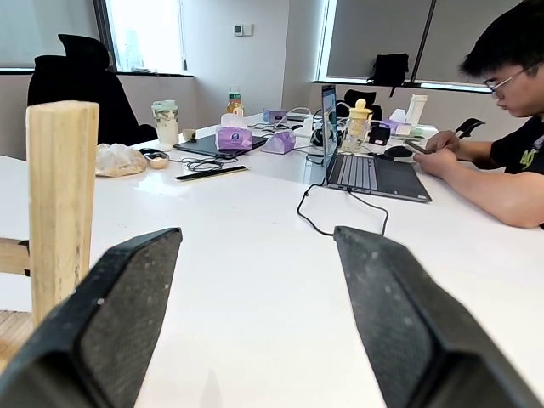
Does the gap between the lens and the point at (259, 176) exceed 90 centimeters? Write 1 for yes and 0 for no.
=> 0
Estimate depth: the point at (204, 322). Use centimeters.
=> 28.9 centimeters
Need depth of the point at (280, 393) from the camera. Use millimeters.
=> 229 millimeters
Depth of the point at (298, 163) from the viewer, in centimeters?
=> 83.9 centimeters
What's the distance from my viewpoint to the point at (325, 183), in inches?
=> 27.4 inches
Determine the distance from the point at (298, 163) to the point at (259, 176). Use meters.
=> 0.179 meters
